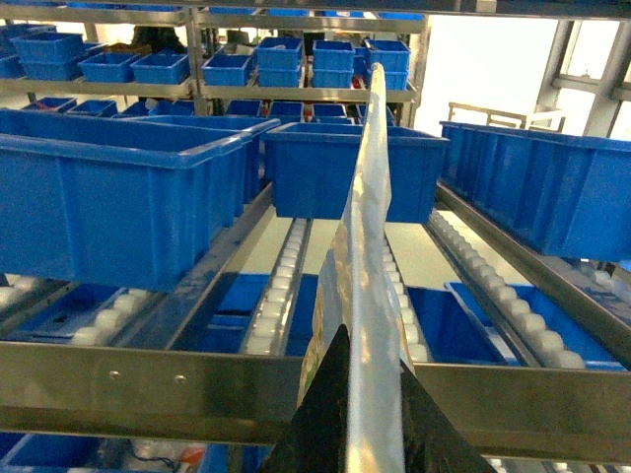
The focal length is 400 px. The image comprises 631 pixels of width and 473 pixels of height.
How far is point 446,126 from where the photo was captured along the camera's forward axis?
1.046 meters

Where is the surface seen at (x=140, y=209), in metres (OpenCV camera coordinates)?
(-0.198, -0.038, 0.423)

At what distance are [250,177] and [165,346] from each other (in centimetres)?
47.0

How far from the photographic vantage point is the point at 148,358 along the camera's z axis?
324 millimetres

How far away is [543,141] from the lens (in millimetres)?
597

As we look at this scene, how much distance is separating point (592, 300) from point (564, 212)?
0.540ft

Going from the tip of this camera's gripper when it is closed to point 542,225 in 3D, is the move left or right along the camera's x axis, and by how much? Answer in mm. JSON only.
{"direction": "right", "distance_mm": 326}

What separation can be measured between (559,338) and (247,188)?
56.2 centimetres

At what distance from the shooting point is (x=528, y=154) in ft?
2.108

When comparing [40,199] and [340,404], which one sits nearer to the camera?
[340,404]

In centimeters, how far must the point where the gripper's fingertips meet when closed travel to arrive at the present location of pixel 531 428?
30.3

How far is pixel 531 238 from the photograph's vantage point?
62.4 centimetres

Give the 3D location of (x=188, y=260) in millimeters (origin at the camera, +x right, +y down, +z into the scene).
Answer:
(-165, 20, 481)

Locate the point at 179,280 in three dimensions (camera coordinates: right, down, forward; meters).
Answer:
(-0.170, 0.043, 0.464)

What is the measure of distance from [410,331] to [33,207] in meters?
0.440

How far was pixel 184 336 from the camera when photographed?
37.0cm

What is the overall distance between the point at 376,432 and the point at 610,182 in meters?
0.609

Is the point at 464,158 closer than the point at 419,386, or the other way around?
the point at 419,386

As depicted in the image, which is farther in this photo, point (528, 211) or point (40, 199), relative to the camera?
point (528, 211)

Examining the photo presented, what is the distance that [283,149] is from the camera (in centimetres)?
75.6

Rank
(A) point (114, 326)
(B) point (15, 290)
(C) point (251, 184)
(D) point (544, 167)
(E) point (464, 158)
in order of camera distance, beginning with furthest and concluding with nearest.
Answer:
1. (E) point (464, 158)
2. (C) point (251, 184)
3. (D) point (544, 167)
4. (B) point (15, 290)
5. (A) point (114, 326)

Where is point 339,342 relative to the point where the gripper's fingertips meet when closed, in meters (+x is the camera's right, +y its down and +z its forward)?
(-0.006, -0.001, -0.014)

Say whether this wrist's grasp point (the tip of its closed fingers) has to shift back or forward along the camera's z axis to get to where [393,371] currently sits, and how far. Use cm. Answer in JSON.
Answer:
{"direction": "back", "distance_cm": 2.2}

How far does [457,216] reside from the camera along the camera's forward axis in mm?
890

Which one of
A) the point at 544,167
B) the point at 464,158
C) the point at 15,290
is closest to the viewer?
the point at 15,290

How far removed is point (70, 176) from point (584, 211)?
652mm

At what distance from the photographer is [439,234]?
812 millimetres
